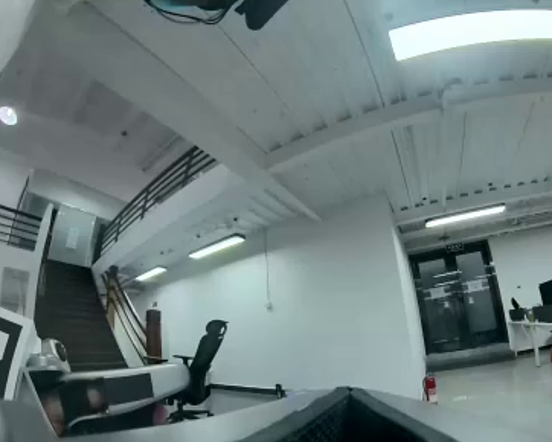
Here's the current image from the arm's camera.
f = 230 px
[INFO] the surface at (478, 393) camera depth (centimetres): 150.4
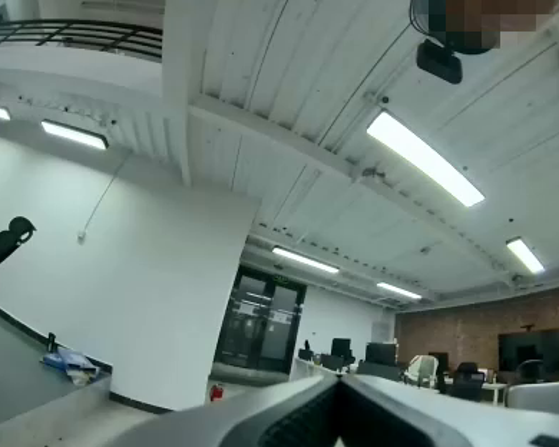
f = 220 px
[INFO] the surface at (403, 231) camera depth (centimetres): 274.5
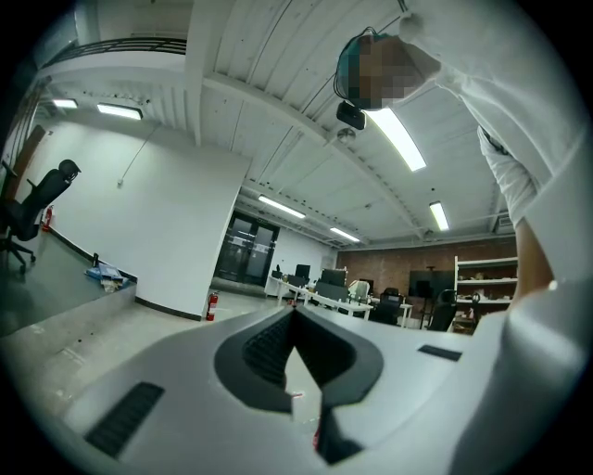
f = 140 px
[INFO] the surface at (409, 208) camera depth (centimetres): 256.3
